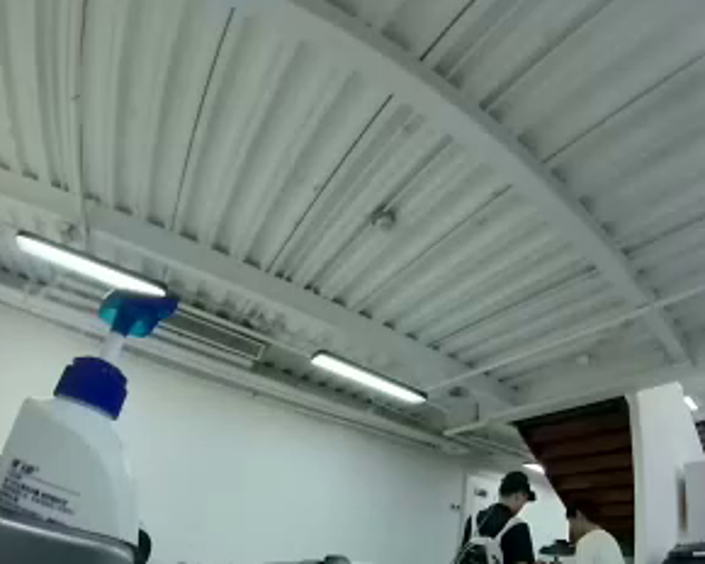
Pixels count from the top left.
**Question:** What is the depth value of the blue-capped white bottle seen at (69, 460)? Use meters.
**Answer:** 0.13

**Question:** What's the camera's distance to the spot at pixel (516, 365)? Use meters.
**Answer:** 3.24

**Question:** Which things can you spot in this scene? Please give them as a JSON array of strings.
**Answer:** ["white pump bottle with a blue top", "ceiling lights", "ceiling beams", "white wall", "person in a black cap", "backpack", "person in a light top", "dark brown staircase underside"]

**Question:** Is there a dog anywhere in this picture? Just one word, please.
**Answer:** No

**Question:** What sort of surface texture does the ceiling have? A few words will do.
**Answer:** Corrugated, with parallel ridges

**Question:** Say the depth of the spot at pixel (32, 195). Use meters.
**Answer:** 2.03

